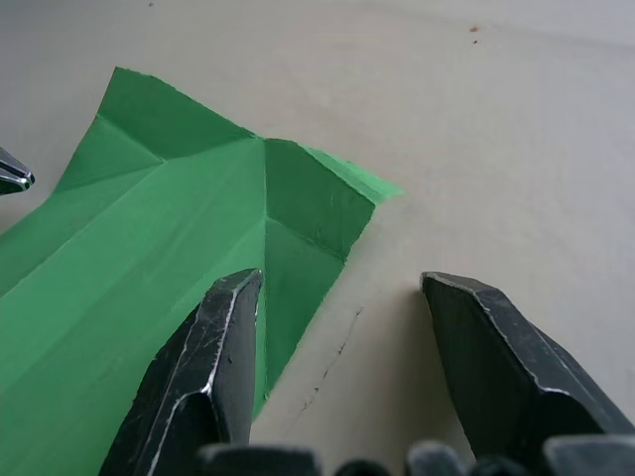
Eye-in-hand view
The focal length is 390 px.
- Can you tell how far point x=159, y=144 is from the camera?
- 0.153 metres
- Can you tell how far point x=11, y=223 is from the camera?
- 0.176 metres
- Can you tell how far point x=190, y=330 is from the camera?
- 0.069 metres
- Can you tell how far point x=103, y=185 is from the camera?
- 0.153 metres
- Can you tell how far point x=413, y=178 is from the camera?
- 0.132 metres
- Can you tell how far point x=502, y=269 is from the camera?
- 0.107 metres
